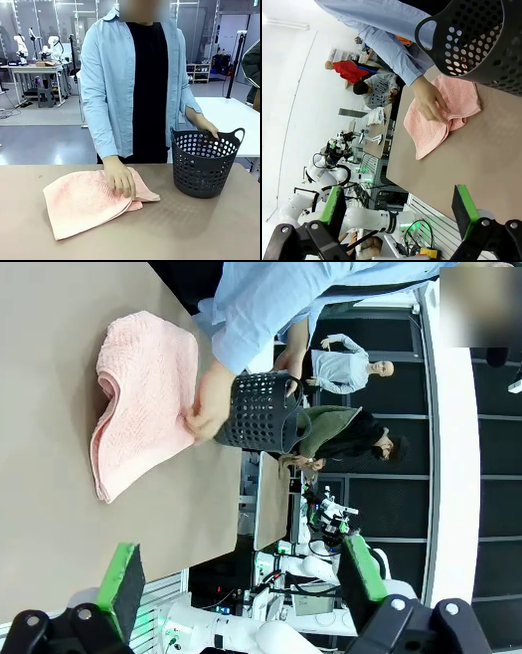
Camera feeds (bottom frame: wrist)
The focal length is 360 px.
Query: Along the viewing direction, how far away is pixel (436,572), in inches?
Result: approx. 166.3 in
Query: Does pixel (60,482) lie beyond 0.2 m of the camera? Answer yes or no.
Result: yes
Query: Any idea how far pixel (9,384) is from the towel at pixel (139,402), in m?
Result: approx. 0.227 m
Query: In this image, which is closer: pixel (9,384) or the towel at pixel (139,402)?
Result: pixel (9,384)
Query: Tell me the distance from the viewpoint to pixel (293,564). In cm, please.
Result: approx. 210.9 cm
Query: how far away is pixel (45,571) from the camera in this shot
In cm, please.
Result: approx. 38.6 cm
